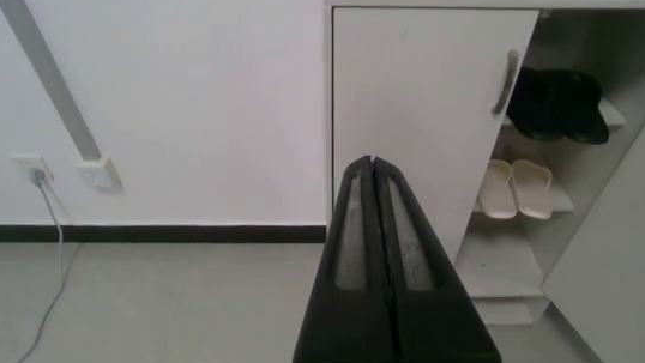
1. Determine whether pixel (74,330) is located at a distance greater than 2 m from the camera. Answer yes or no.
No.
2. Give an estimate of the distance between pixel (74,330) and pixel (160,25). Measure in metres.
0.766 m.
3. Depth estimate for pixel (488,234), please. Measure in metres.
0.993 m.
